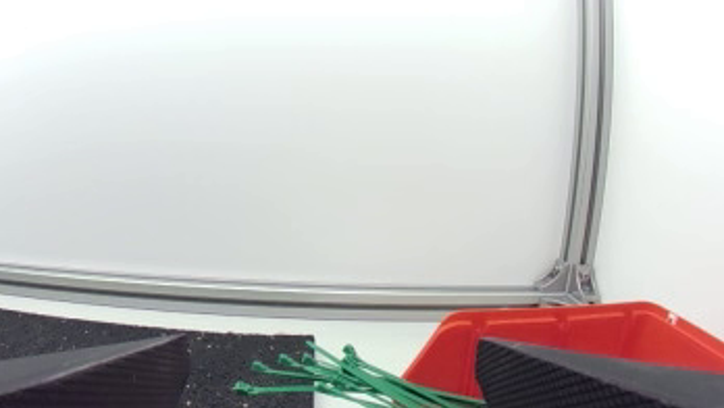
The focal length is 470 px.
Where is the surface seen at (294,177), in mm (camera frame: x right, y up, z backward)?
(-88, 34, -614)

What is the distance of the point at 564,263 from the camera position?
63.5 cm

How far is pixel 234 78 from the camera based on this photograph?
0.584 meters

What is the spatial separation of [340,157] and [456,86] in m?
0.182

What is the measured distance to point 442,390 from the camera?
316 mm

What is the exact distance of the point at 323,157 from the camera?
0.613 metres

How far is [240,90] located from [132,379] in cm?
55.8

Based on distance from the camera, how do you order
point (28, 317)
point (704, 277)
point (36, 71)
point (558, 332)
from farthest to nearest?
point (36, 71)
point (28, 317)
point (704, 277)
point (558, 332)

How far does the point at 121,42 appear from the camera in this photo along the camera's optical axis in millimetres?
560

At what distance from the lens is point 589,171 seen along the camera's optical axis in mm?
606

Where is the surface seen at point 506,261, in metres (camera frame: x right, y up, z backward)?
(0.210, -0.081, -0.660)

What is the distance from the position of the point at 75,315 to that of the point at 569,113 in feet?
2.391

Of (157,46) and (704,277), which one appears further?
(157,46)

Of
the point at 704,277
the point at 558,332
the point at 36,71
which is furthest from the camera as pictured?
the point at 36,71

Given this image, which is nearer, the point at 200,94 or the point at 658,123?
the point at 658,123

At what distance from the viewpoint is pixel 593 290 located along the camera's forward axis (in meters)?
0.603

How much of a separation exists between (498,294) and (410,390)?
1.175 feet

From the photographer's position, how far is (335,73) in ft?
1.953

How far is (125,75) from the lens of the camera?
0.569m

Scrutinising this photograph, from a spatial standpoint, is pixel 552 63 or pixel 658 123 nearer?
pixel 658 123

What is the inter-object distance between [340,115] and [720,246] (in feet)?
1.571

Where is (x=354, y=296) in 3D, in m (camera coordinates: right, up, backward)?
(-0.009, -0.120, -0.606)

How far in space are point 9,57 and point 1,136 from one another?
0.122 metres
